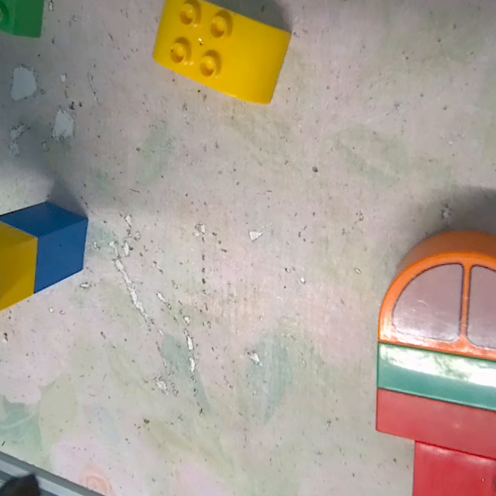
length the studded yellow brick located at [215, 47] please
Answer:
That's around 0.058 m.
